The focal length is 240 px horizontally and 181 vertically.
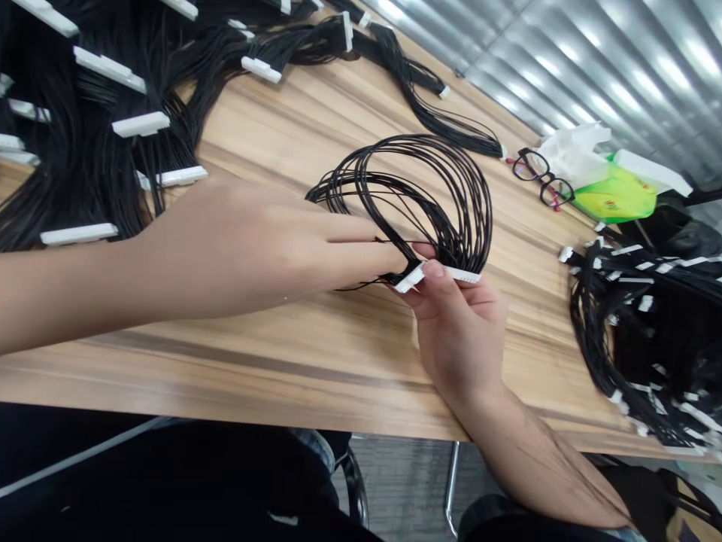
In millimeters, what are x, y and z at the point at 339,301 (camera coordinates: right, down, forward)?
(-19, 34, 201)

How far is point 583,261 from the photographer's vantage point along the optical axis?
1.189ft

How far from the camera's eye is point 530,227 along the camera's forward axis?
13.88 inches

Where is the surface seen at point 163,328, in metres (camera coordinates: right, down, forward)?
(-0.125, 0.048, 0.143)

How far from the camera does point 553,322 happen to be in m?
0.326

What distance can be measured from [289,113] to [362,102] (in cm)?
9.2

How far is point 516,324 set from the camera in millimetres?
287

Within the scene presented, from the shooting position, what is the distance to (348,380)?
0.191 metres

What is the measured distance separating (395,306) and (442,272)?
0.083 m

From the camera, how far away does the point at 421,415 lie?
0.711 ft

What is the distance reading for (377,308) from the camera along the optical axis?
0.215m

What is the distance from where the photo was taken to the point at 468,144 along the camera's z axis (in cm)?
31.9

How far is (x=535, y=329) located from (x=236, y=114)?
0.433m

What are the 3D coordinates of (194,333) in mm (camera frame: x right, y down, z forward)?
(-110, 55, 150)

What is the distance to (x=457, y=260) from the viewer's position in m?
0.158

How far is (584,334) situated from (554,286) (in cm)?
9.2

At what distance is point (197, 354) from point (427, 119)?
399 mm
